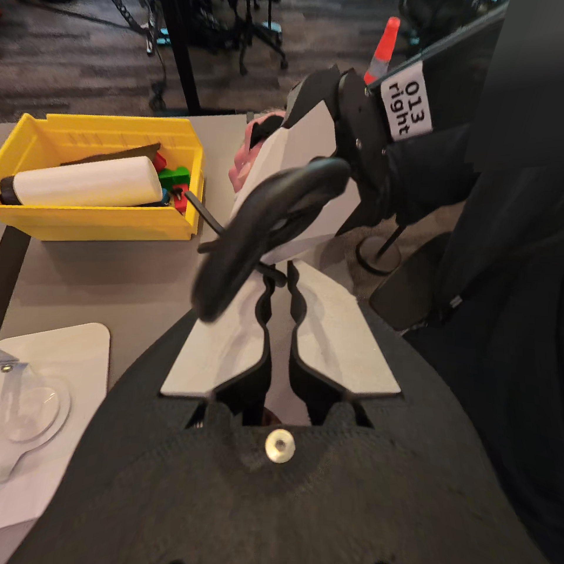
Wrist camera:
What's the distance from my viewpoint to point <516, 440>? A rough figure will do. 27 cm.
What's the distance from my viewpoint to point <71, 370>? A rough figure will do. 34 cm.
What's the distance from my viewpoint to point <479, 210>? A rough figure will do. 30 cm.
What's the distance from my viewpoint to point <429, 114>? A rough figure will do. 15 cm.
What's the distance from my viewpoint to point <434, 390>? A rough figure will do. 6 cm.
